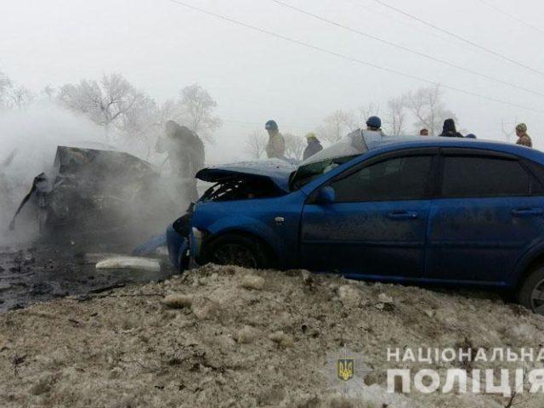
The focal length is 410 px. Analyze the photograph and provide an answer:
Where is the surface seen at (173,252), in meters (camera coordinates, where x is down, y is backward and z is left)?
(0.63, -5.20, 1.26)

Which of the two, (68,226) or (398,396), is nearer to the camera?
(398,396)

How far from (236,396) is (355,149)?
9.07 feet

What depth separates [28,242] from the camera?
769 cm

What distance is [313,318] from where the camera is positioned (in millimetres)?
3129

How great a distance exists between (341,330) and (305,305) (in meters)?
0.40

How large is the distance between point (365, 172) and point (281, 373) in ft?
6.68

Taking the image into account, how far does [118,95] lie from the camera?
55.8 m

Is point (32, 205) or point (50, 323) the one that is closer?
point (50, 323)

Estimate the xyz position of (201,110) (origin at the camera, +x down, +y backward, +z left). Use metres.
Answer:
(-14.84, -64.74, 11.20)

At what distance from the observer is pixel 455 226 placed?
356cm

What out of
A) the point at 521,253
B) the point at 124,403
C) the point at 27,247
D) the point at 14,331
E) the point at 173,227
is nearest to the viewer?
the point at 124,403

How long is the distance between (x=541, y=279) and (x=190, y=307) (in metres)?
2.90

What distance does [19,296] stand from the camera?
14.6ft

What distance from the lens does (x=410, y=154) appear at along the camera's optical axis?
3.78m

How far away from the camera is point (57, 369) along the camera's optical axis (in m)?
2.37

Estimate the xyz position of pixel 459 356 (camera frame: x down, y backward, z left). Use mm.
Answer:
(1052, -2857, -1291)

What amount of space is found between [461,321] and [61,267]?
206 inches

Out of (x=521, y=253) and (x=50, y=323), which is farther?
(x=521, y=253)

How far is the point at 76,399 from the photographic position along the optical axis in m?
2.11

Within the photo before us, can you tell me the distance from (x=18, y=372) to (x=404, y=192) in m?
3.19

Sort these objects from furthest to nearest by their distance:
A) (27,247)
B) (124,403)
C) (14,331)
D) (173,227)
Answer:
(27,247) → (173,227) → (14,331) → (124,403)

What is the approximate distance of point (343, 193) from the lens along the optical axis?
3.81 m
